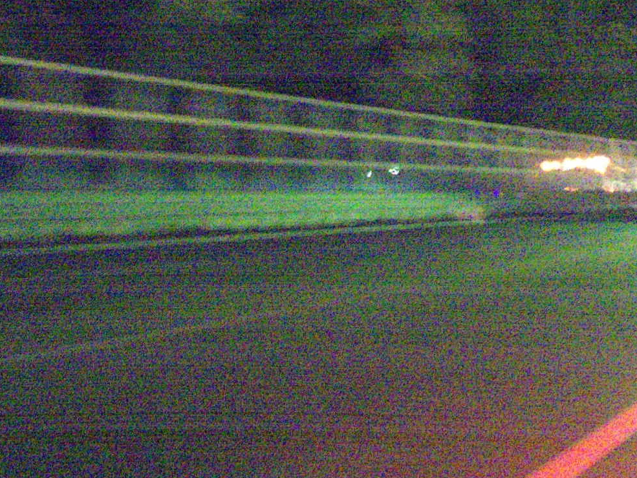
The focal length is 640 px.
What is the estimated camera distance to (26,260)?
1105 cm

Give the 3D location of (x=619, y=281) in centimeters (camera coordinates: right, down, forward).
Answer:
(453, 58, 1096)

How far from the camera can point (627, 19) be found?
70823mm

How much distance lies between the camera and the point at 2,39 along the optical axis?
2251 centimetres

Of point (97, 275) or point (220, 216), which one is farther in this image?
point (220, 216)

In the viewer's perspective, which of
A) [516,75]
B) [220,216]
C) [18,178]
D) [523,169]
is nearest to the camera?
[220,216]

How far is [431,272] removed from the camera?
36.6ft

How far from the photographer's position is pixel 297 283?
9.52 meters

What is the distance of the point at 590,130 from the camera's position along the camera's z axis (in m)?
42.5

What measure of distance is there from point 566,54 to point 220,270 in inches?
1593

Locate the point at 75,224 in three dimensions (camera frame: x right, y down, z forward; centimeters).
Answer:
(-537, -29, 1361)

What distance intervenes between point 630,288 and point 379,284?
11.6 feet

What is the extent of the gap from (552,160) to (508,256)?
26032 millimetres

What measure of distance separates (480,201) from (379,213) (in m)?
5.36

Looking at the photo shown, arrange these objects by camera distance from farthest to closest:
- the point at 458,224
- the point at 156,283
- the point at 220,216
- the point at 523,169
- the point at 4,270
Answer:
the point at 523,169
the point at 458,224
the point at 220,216
the point at 4,270
the point at 156,283

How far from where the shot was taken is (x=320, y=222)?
2130cm

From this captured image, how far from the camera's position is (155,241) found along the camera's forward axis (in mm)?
14733

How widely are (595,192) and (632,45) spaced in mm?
36638

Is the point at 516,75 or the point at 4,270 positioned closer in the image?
the point at 4,270

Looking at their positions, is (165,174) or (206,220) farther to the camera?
(165,174)

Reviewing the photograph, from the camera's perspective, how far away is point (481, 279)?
10.6 meters

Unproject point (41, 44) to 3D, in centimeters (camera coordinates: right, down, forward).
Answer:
(-1176, -790, 2531)

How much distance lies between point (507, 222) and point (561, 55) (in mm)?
24864
